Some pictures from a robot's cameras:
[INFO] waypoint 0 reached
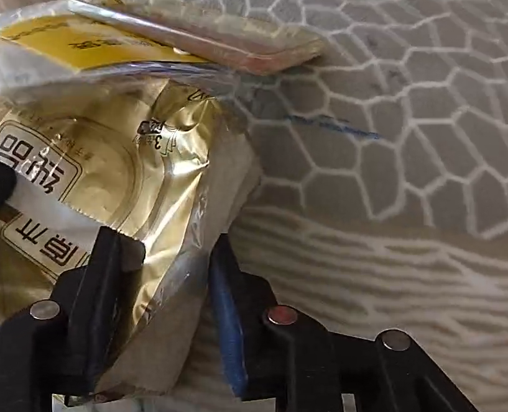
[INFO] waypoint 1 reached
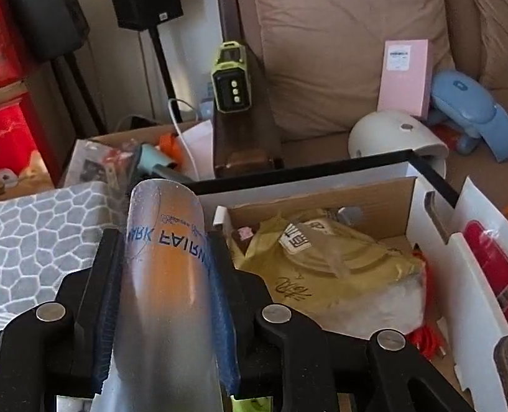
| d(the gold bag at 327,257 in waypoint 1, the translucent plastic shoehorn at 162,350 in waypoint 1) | 157 mm |
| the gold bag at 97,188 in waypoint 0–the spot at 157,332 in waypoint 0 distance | 49 mm |
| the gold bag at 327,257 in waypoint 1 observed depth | 228 mm |
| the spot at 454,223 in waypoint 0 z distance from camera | 153 mm |
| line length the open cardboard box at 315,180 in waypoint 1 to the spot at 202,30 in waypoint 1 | 920 mm |
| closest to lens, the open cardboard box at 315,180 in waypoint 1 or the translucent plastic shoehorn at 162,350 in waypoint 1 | The translucent plastic shoehorn |
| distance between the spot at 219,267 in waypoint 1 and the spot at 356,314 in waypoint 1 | 130 mm |
